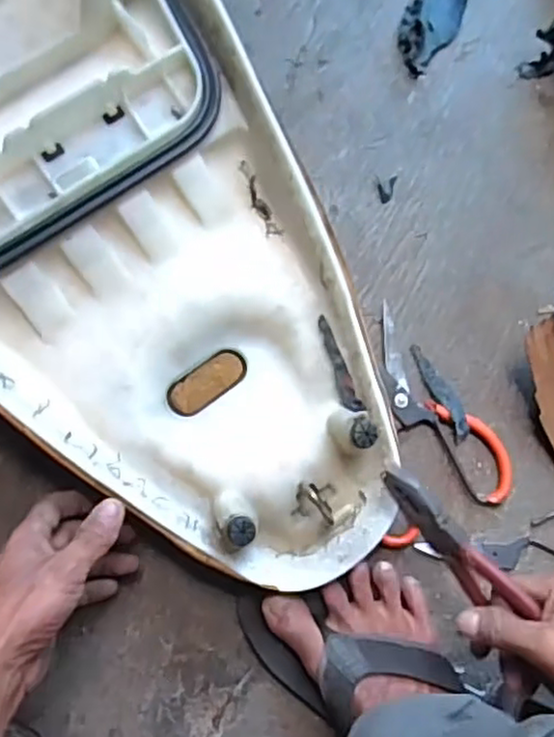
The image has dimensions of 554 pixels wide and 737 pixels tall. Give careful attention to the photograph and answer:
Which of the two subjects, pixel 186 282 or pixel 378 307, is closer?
pixel 186 282

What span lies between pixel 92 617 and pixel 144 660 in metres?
0.053

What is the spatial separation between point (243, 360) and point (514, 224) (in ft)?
0.931

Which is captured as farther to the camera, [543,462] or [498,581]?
[543,462]

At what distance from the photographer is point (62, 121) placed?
0.508 metres

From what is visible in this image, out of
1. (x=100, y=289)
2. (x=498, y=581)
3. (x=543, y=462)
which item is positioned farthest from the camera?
(x=543, y=462)

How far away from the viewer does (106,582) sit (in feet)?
1.729

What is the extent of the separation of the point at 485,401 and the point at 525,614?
0.637 feet

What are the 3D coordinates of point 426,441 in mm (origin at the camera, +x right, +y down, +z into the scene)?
(127, 62, 579)

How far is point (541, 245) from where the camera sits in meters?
0.618

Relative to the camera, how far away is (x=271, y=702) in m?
0.544

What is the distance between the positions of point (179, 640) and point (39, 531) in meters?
0.148

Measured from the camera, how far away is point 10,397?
48.7 centimetres

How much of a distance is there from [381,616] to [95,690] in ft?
0.752

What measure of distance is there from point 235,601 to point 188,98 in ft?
1.290

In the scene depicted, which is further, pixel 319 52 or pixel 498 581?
pixel 319 52

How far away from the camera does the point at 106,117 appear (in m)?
0.525

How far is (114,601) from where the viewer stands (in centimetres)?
54.3

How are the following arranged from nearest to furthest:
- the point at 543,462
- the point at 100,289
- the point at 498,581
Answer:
1. the point at 498,581
2. the point at 100,289
3. the point at 543,462

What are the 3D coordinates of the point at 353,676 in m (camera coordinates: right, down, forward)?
(0.056, 0.226, 0.499)

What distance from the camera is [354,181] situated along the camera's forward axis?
613mm

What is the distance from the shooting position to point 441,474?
1.900ft

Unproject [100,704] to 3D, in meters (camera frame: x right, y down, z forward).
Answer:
(-0.136, 0.260, 0.536)
